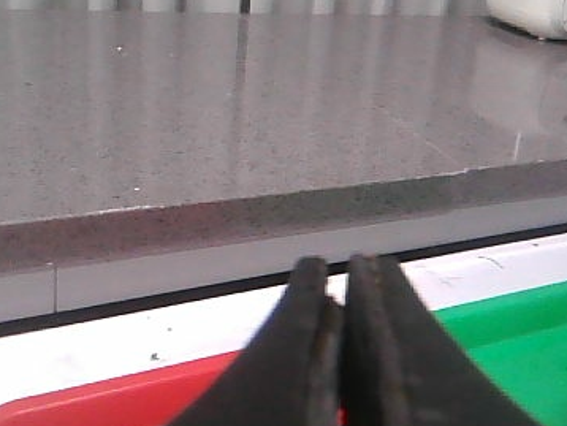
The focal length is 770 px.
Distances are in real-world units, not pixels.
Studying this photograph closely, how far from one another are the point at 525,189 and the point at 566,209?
0.09 metres

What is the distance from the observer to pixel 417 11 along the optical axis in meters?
1.41

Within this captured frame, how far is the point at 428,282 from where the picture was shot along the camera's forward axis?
732 millimetres

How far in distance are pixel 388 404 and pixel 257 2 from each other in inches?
48.91

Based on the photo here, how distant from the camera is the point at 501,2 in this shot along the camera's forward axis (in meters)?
1.32

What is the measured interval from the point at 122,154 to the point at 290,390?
0.64 metres

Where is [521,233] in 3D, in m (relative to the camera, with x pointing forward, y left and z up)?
(0.833, -0.259, -0.023)

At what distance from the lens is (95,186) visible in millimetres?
638

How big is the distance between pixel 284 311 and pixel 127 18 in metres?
1.10

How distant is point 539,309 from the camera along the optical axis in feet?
2.18

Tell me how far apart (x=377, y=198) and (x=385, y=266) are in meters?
0.59

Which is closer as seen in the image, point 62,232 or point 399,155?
point 62,232

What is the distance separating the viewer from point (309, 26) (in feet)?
4.01

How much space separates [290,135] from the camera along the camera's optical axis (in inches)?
30.58

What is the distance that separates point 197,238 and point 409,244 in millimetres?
227

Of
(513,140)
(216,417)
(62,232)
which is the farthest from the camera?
(513,140)

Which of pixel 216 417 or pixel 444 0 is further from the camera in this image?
pixel 444 0

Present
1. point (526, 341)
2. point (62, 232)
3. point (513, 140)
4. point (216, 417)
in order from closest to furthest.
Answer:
point (216, 417), point (62, 232), point (526, 341), point (513, 140)

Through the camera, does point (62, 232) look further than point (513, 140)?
No

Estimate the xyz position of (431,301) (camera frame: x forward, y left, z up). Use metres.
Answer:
(0.701, -0.133, -0.080)

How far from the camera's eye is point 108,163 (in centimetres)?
67.6

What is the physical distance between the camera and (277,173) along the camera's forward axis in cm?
69.2

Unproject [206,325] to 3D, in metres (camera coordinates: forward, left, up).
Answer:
(0.646, 0.061, -0.089)
